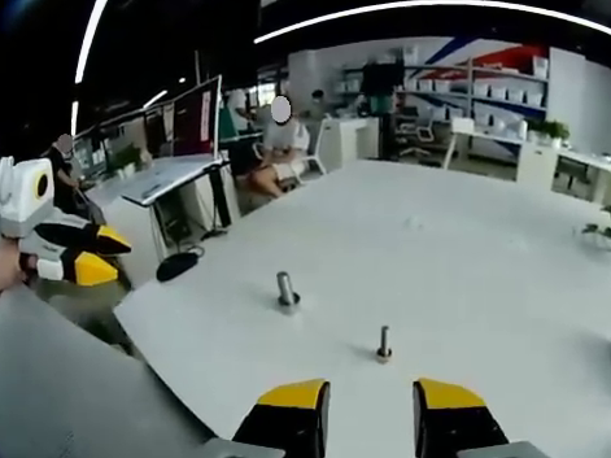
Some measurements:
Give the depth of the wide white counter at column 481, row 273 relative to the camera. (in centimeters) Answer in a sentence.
The wide white counter at column 481, row 273 lies at roughly 42.5 centimeters from the camera.
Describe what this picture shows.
A gripper with yellow-tipped fingers faces two small upright metal pegs on a white table, with people, desks, screens and shelves in the room behind.
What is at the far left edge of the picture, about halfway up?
It is another gripper-like device, white and black with yellow-tipped fingers.
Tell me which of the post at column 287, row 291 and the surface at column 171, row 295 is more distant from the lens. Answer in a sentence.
As for the post at column 287, row 291 and the surface at column 171, row 295, the farther away is the surface at column 171, row 295.
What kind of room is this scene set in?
An office or lab-like workspace
